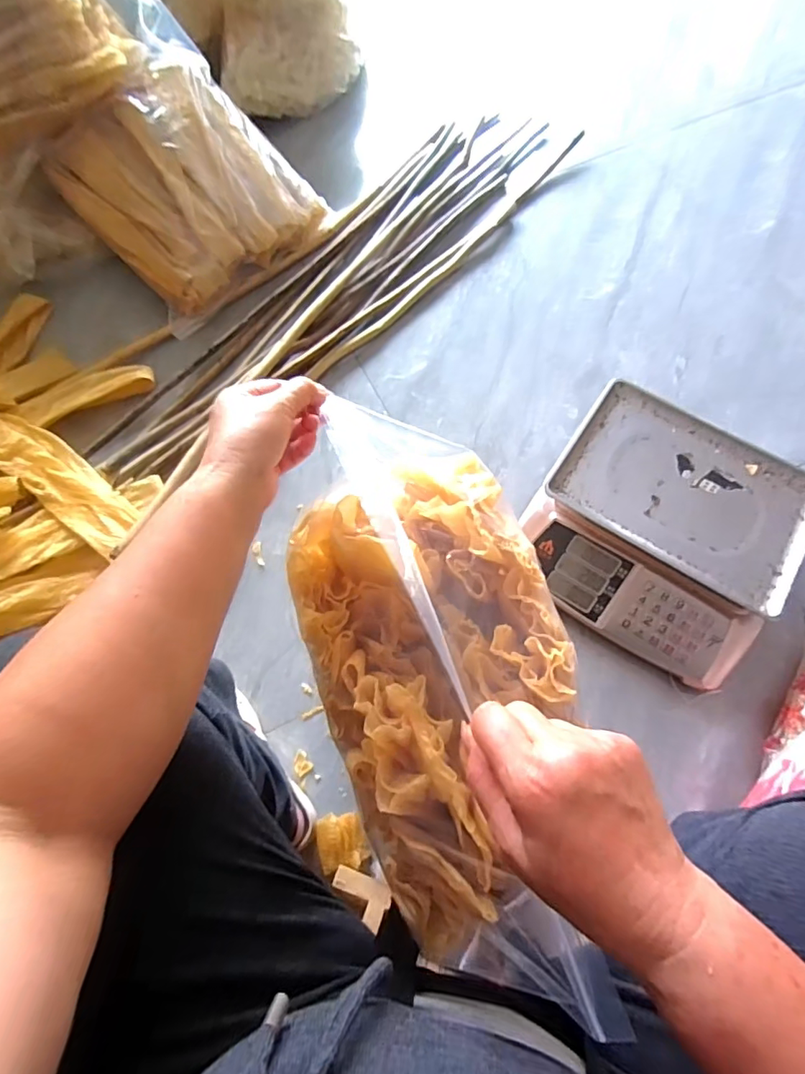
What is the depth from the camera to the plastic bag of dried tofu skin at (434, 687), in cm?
35.8
